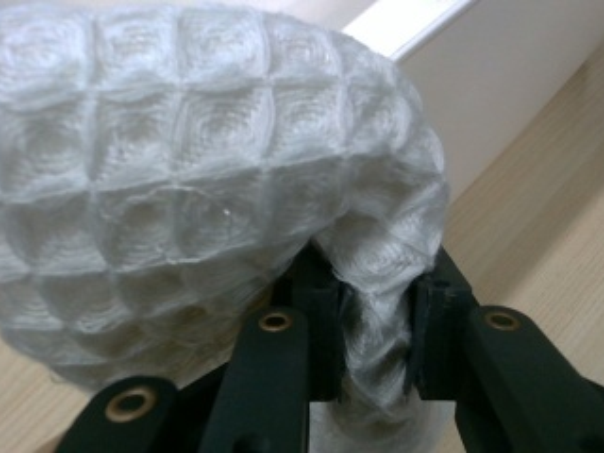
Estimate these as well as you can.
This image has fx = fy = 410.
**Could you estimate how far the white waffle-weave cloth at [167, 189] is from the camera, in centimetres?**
6.2 centimetres

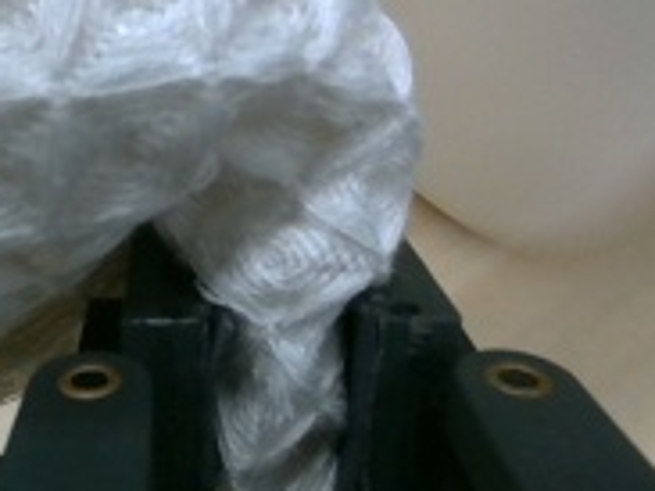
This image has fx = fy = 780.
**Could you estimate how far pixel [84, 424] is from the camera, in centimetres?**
6.3 centimetres

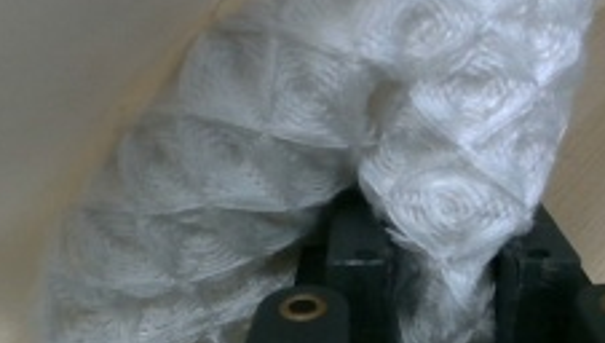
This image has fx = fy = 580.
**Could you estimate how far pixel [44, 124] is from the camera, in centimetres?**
9.1 centimetres

